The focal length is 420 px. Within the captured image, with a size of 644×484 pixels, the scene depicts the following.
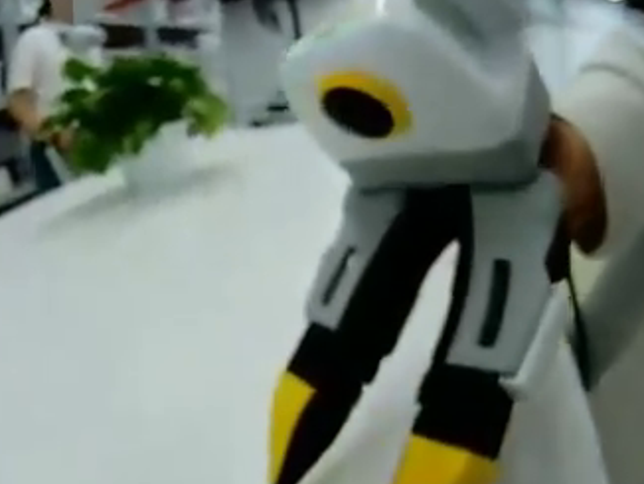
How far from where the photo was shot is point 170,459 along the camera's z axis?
170 mm

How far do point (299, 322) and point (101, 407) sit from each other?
5.55 inches

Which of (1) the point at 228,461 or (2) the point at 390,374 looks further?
(2) the point at 390,374

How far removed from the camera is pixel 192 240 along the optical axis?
467 mm

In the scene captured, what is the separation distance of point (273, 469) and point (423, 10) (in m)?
0.16

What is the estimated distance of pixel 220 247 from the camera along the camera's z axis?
0.43 meters

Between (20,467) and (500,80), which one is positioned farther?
(20,467)

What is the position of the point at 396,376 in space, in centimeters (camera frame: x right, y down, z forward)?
(4.2, 7.3, 22.2)

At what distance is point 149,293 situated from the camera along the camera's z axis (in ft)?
1.13

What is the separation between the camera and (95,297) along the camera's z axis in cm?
35.1

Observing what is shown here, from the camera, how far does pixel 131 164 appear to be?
2.419 feet

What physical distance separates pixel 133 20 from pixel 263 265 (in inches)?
132.85

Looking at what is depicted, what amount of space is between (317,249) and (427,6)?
313mm

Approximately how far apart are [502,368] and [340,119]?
0.277 feet

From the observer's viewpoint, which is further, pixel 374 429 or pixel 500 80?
pixel 374 429

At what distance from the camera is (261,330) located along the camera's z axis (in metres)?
0.27

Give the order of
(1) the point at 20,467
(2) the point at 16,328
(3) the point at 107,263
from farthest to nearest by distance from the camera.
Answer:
1. (3) the point at 107,263
2. (2) the point at 16,328
3. (1) the point at 20,467

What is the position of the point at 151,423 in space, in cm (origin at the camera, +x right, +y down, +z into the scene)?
(-9.0, 9.4, 19.3)

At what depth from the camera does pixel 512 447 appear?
0.544ft

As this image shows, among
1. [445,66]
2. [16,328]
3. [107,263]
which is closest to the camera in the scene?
[445,66]

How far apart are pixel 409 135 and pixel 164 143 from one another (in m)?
0.71

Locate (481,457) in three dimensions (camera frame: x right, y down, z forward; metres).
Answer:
(0.046, 0.056, 0.098)

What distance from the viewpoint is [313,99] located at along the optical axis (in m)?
0.12
